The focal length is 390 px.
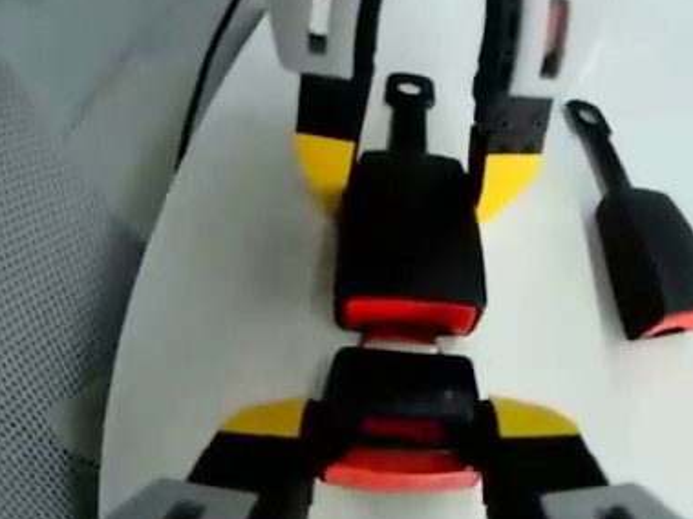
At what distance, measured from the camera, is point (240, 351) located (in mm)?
141

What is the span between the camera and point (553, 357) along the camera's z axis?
0.14 meters

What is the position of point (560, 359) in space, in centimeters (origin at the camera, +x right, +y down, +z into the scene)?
(8.6, 4.3, 13.7)

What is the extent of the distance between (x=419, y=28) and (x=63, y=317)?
28.3 centimetres

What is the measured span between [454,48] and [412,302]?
199 mm

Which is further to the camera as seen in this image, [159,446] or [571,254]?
[571,254]

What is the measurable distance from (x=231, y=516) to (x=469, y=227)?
0.12 meters

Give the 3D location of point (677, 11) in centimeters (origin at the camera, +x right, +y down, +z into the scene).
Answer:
(53.6, -40.2, 35.4)

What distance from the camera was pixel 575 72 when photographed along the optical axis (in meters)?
0.10

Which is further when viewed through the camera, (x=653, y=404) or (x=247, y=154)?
(x=247, y=154)

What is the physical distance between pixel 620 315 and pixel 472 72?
0.563 feet

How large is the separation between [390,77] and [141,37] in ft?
0.48

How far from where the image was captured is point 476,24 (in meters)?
0.25

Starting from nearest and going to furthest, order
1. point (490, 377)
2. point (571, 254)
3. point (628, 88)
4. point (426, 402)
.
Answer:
point (426, 402) → point (490, 377) → point (571, 254) → point (628, 88)

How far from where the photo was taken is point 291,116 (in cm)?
19.6

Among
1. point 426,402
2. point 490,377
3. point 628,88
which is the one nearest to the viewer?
point 426,402

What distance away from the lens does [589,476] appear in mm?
60

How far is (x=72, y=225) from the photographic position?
0.468ft

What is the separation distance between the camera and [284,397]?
13.4cm

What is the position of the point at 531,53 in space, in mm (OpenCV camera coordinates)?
(54, -61, 93)

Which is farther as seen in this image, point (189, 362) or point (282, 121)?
point (282, 121)

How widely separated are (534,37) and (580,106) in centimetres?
14.9

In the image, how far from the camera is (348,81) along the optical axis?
111 millimetres
